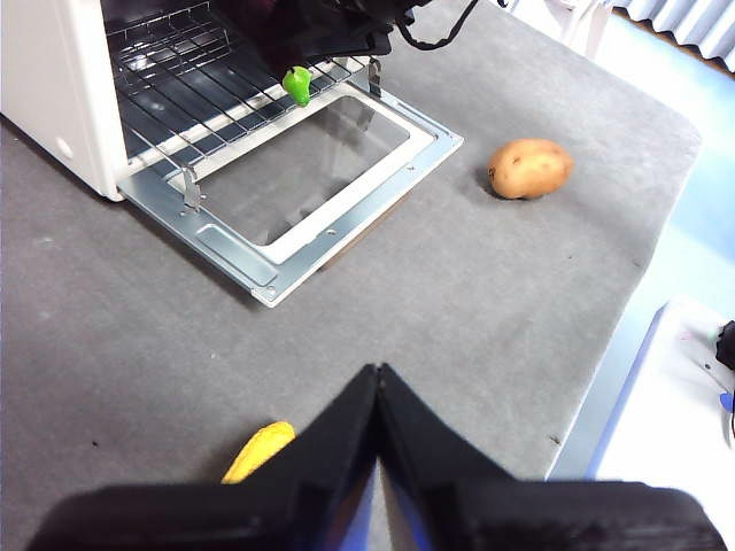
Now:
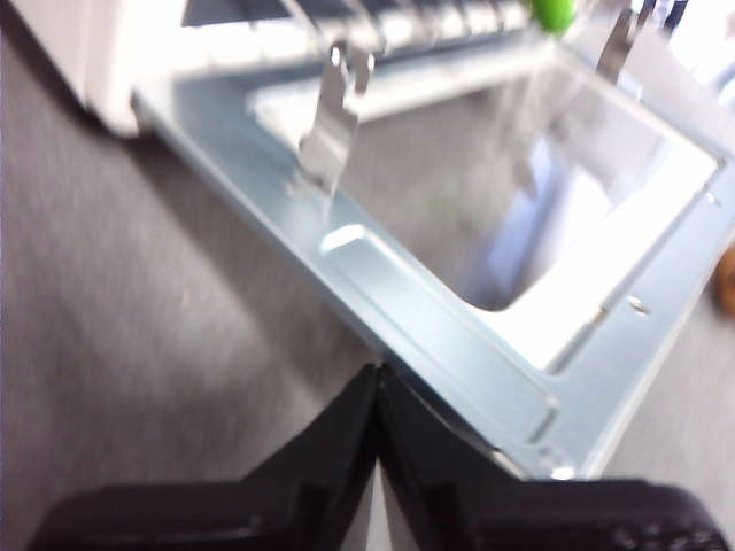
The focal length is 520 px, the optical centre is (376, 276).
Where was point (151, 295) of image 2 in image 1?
[148, 260]
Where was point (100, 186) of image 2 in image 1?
[118, 224]
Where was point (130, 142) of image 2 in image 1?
[126, 203]
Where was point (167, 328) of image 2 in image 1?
[157, 271]
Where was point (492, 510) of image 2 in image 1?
on the gripper
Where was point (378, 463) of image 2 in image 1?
on the gripper
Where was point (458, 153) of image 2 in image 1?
[301, 156]
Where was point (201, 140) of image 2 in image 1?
[147, 194]
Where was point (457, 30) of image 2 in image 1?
[276, 94]
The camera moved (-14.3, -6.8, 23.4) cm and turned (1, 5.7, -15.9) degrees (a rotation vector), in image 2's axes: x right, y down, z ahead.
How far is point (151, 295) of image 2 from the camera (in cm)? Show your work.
Same point in image 1: (148, 260)
Lens distortion: small
Corrected for the turn = (148, 260) rotated by (-1, -5.7, 15.9) degrees = (97, 196)
Disparity in y = 196 − 295 = -99 px
Pixels from centre = 196 − 276 = -80 px
Depth = (focal length × move down − pixels from centre × move ahead) ÷ disparity = (520 × (-6.8) − (-80) × 23.4) ÷ (-99) = (-3536 − (-1872)) ÷ (-99) = -1664 ÷ (-99) = 16.8 cm
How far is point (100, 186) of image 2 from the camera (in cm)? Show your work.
Same point in image 1: (118, 224)
Lens distortion: small
Corrected for the turn = (118, 224) rotated by (-1, -5.7, 15.9) degrees = (76, 151)
Disparity in y = 151 − 186 = -35 px
Pixels from centre = 151 − 276 = -125 px
Depth = (focal length × move down − pixels from centre × move ahead) ÷ disparity = (520 × (-6.8) − (-125) × 23.4) ÷ (-35) = (-3536 − (-2925)) ÷ (-35) = -611 ÷ (-35) = 17.5 cm
